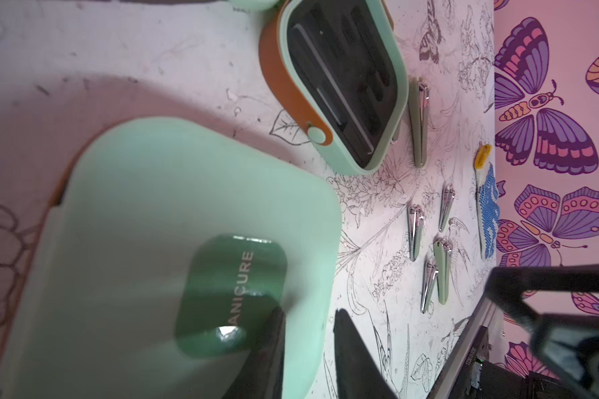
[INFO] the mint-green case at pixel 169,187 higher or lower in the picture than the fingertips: higher
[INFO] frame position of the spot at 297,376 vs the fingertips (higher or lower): lower
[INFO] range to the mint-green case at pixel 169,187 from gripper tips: 7.3 centimeters
